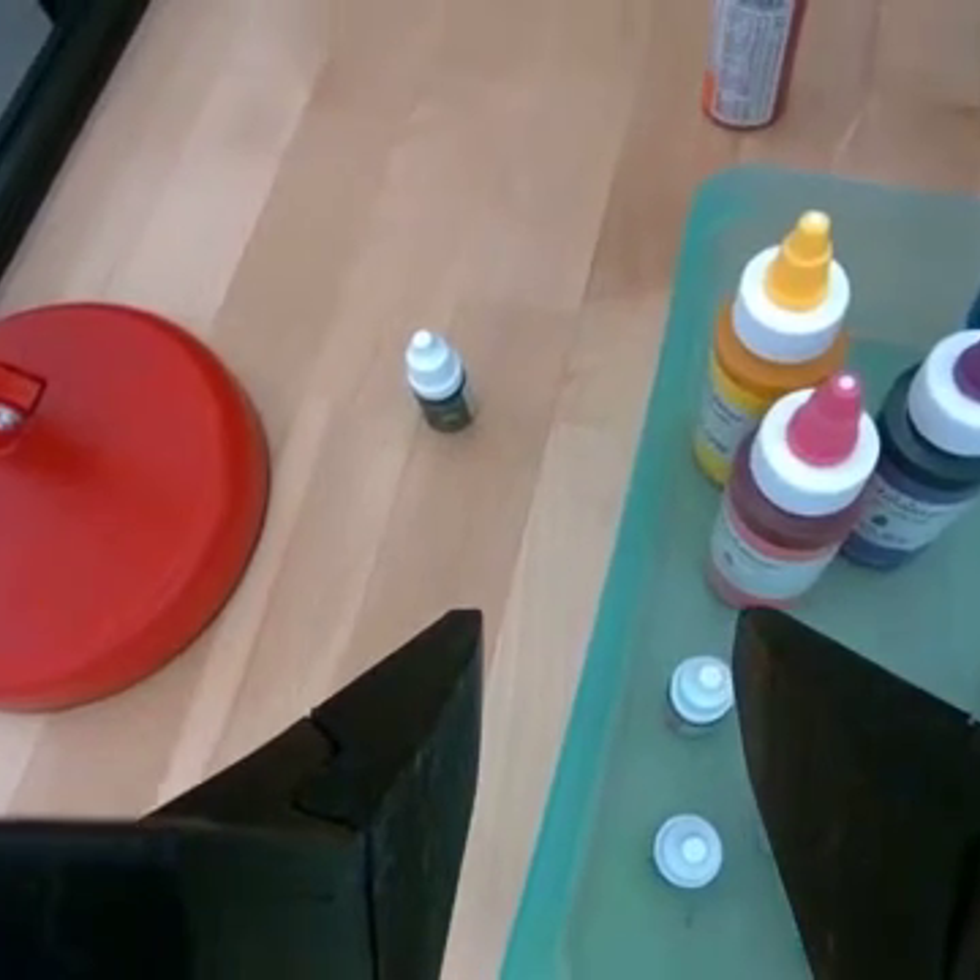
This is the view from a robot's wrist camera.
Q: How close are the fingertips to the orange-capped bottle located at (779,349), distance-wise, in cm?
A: Around 13.4 centimetres.
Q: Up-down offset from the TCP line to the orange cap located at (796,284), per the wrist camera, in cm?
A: 3.2 centimetres up.
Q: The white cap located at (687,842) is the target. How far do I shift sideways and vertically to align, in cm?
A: 2.8 centimetres to the right / 10.5 centimetres down.
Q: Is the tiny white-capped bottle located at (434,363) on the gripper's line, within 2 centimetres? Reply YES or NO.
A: NO.
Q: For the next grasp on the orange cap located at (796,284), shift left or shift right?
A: Right.
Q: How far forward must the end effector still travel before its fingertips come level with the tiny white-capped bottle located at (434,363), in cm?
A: Around 18.8 centimetres.
